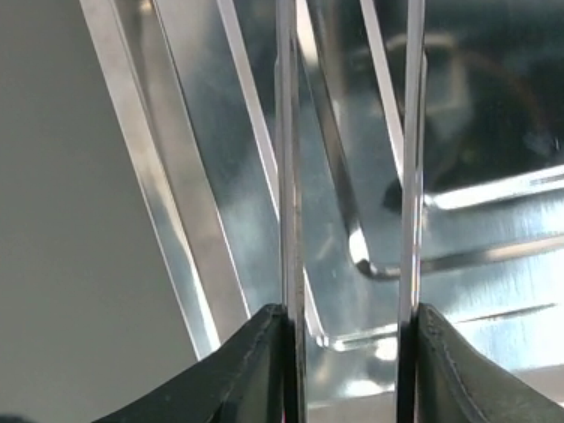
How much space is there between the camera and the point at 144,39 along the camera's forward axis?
197 mm

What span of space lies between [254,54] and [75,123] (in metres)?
0.068

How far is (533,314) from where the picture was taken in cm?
19.4

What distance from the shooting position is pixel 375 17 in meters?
0.185

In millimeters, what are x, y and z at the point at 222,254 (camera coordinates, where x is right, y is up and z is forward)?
(-20, -15, 210)

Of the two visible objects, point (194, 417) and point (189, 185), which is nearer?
point (194, 417)

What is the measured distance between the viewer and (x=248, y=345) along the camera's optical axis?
11.4 cm

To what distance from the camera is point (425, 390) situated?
117mm

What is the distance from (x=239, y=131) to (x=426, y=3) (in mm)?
73

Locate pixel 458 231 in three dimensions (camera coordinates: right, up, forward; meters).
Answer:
(0.060, -0.007, 0.194)

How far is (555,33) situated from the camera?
0.573 ft

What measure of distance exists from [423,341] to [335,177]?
88mm

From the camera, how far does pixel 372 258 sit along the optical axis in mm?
202

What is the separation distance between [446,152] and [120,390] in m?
0.156

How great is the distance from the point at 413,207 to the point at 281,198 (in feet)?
0.147

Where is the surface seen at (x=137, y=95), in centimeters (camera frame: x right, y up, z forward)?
(-4.7, 3.8, 19.9)

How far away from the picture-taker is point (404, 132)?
191 millimetres

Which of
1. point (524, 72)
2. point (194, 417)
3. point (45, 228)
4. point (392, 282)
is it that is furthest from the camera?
point (45, 228)

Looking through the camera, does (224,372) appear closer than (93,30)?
Yes

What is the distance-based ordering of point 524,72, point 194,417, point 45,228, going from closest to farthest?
point 194,417 → point 524,72 → point 45,228

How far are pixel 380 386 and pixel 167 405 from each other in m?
0.141

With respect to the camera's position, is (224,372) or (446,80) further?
(446,80)

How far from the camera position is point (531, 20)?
175mm
